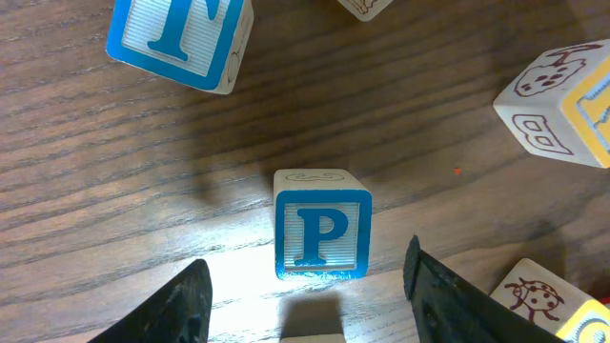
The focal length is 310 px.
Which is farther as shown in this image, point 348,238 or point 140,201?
point 140,201

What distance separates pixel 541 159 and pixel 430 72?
0.063 meters

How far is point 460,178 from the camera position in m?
0.127

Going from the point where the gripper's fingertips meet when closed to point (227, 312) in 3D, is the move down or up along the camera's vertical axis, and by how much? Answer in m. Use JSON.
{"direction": "down", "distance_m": 0.025}

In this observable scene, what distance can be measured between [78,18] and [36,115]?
37 mm

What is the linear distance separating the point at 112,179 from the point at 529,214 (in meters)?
0.172

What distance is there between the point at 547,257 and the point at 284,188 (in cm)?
13.1

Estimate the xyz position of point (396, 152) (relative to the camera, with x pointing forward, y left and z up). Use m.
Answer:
(0.122, -0.037, 0.007)

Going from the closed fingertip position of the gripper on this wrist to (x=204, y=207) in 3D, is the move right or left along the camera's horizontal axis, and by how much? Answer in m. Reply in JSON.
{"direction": "left", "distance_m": 0.038}

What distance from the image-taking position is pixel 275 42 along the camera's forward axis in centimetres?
11.0

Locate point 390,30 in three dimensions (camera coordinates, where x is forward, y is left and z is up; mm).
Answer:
(113, -32, 51)

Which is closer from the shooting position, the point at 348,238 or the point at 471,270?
the point at 348,238

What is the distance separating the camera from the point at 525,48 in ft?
0.388

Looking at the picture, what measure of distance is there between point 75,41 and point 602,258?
0.235 meters

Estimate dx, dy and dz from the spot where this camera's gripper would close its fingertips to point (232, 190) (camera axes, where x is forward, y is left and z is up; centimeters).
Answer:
(2.5, 2.7, 2.7)

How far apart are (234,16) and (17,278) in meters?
0.130

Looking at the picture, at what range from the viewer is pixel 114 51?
0.257ft

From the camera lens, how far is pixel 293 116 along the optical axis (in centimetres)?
11.6

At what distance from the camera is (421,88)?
0.118 m

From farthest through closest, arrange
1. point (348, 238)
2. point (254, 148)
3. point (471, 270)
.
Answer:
point (471, 270), point (254, 148), point (348, 238)

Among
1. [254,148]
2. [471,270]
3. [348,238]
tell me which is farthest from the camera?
[471,270]

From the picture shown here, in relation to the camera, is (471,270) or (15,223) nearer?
(15,223)

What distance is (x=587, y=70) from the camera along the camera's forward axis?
92 millimetres

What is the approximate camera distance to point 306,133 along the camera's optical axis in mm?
118

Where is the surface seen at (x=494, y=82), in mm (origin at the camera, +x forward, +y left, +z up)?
(120, -75, 34)

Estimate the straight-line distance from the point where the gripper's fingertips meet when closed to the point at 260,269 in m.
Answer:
0.037

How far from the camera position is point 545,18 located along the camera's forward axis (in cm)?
11.7
